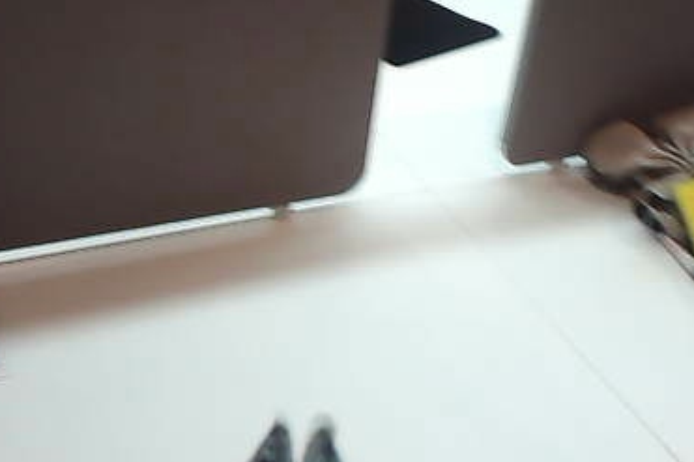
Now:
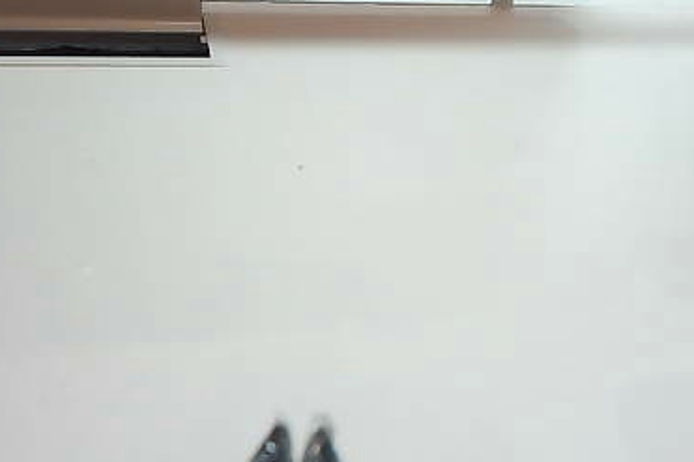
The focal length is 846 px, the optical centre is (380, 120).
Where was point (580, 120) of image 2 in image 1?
[348, 385]
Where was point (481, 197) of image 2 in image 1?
out of view
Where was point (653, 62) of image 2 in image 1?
[414, 278]
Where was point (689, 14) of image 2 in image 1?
[447, 194]
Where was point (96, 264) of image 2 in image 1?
out of view
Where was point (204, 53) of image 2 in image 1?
out of view
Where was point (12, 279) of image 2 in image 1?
out of view
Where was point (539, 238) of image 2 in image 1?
out of view
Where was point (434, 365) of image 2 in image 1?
out of view
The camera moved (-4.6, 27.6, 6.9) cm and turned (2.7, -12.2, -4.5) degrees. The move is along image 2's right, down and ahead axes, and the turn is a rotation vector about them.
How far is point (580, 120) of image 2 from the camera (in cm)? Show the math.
In image 1: (348, 385)
Lens distortion: small
Without the rotation = (348, 385) rotated by (-2.7, 12.2, 4.5) degrees = (507, 437)
Shift in y = 437 - 120 = 317 px
Pixels from centre = 437 - 120 = 317 px
Depth = (focal length * move down - pixels from centre * move ahead) / shift = (846 * 27.6 - 317 * 6.9) / 317 = (23349.6 - 2187.3) / 317 = 21162.3 / 317 = 66.8 cm
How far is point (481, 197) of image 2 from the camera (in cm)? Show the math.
In image 1: out of view, so can't triangulate
Estimated depth: about 55.2 cm
